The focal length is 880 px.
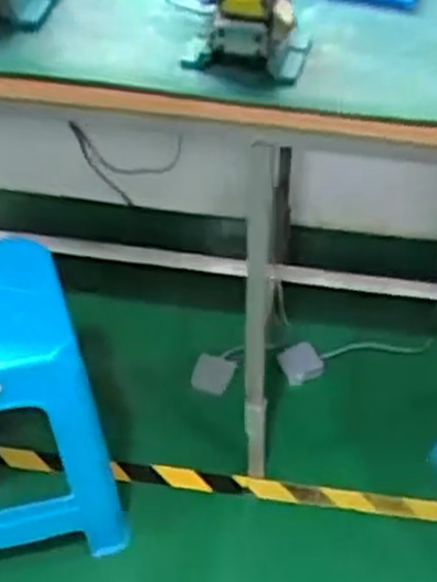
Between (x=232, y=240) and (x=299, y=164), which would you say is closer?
(x=299, y=164)

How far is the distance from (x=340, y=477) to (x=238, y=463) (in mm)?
263

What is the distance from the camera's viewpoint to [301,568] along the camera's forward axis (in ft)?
5.053

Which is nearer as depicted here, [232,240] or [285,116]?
[285,116]

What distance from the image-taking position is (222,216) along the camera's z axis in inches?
79.96

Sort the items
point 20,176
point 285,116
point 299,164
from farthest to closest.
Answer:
point 20,176, point 299,164, point 285,116

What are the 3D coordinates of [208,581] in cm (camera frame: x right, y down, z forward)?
(-1.9, 51.7, 151.5)

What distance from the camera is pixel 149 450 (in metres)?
1.575

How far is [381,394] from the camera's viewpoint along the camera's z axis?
1738 millimetres

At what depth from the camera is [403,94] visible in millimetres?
1205

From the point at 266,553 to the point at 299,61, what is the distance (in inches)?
33.12

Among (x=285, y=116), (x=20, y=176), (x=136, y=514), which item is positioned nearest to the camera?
(x=285, y=116)

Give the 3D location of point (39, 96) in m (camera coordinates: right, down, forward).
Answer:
(-0.229, -0.244, 1.164)

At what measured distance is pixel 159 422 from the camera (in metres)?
1.611

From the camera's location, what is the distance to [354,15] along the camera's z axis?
4.029 feet

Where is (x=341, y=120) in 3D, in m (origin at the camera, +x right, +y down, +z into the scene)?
(0.149, -0.202, 1.104)

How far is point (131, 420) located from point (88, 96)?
654 millimetres

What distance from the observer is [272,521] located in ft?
5.048

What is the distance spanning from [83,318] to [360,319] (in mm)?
548

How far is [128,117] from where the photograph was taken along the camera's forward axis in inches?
45.76

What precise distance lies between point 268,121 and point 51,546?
778 millimetres

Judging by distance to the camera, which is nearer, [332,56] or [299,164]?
[332,56]

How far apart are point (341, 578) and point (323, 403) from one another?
345 millimetres
